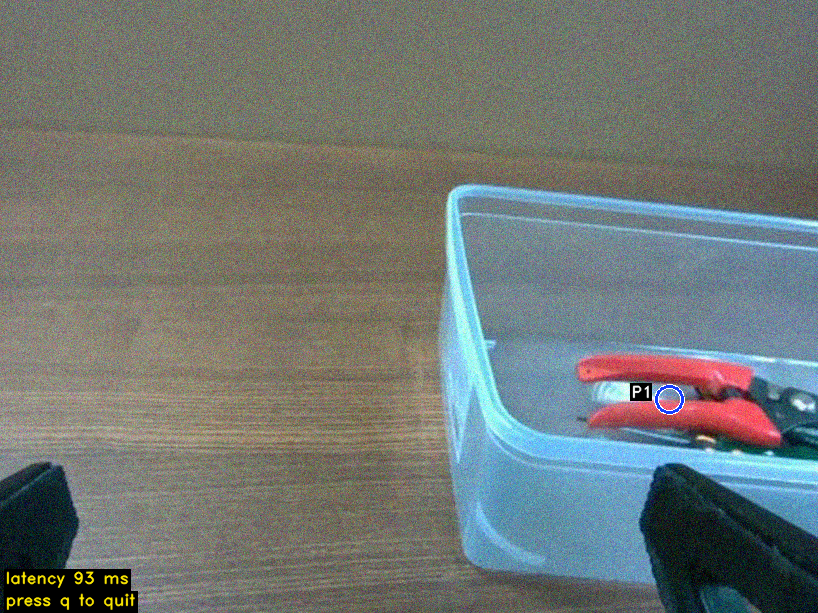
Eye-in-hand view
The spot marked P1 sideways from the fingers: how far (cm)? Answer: 17.4 centimeters to the right
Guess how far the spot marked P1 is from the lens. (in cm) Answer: 34.3 centimeters
